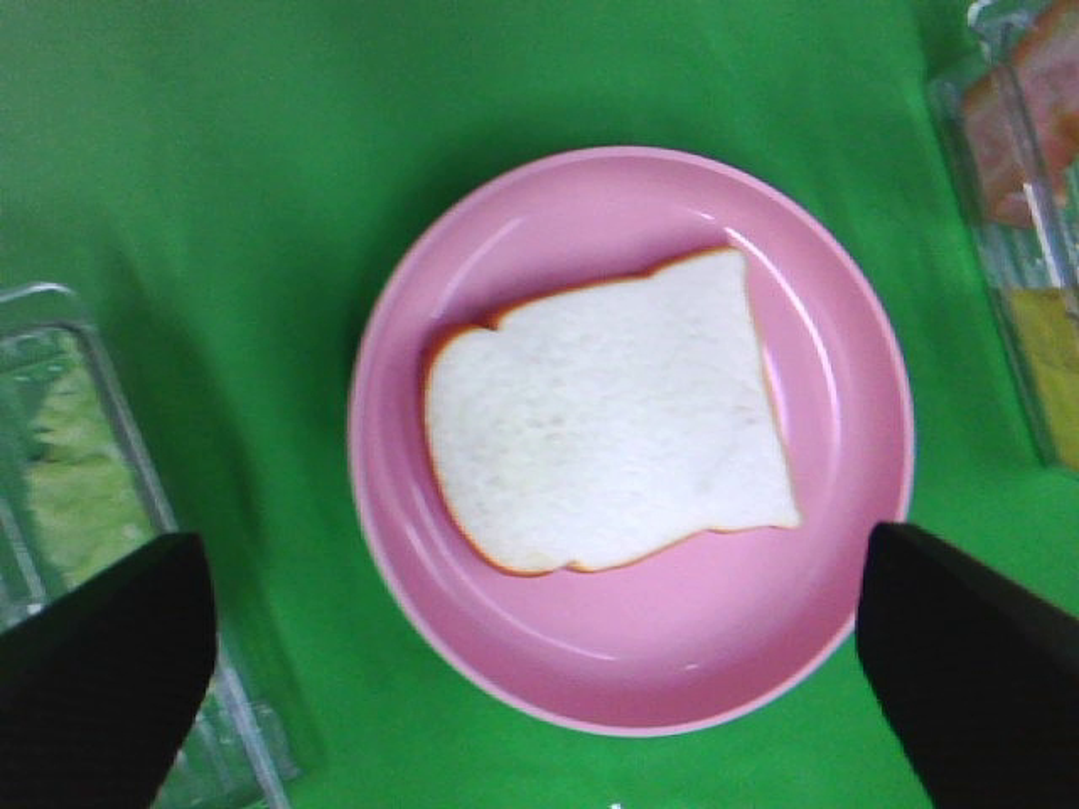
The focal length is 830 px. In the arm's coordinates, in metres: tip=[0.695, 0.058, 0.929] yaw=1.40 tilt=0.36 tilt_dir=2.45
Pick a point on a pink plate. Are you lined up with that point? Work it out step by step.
Pink plate: pixel (676, 641)
Where the gripper would land: (436, 430)
Offset right in the picture ≈ 0.096 m
Offset up in the picture ≈ -0.085 m
Picture right, in the arm's axes = (cos(yaw), sin(yaw)) = (cos(1.40), sin(1.40)) = (0.170, 0.985)
Picture up, in the arm's axes = (-sin(yaw), cos(yaw)) = (-0.985, 0.170)
Move = offset right · picture right + offset up · picture up = 0.096 · (0.170, 0.985) + (-0.085) · (-0.985, 0.170) = (0.100, 0.080) m
Target = tip + move = (0.695, 0.058) + (0.100, 0.080) = (0.795, 0.138) m
Length of the move = √(0.100² + 0.080²) = 0.128 m
Lined up (within 0.02 m)? 0.128 ≥ 0.02, so no
